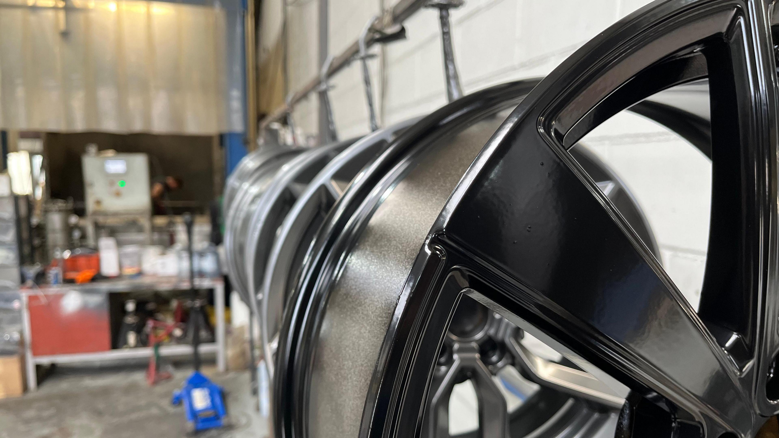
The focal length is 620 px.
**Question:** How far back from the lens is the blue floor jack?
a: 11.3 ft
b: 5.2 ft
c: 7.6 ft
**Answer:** a

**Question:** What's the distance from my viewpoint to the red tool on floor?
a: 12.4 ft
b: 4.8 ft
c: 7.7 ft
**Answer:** a

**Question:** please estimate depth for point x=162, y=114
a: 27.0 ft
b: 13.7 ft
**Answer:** b

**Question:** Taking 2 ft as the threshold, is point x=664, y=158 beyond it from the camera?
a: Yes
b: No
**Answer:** a

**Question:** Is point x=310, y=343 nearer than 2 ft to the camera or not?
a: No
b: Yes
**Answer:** a

